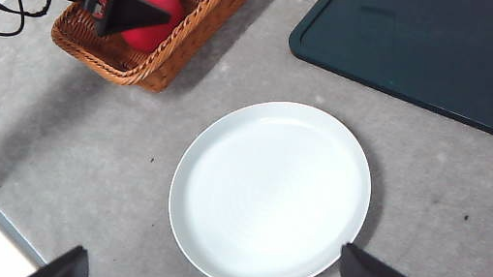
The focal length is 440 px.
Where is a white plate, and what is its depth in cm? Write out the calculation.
Position in the image: (269, 191)
Opposite edges: (205, 274), (331, 117)
Span in pixels = √((331 - 205)² + (274 - 117)²) = 201 px
True span ≈ 18.3 cm
Distance = focal length · true span / span in pixels = 440 · 18.3 / 201 = 40.1 cm
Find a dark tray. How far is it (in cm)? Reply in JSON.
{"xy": [422, 31], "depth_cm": 43.3}
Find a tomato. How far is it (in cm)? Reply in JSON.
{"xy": [144, 39], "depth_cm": 52.1}
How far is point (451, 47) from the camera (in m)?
0.413
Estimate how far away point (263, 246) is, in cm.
38.1
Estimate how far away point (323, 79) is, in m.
0.451
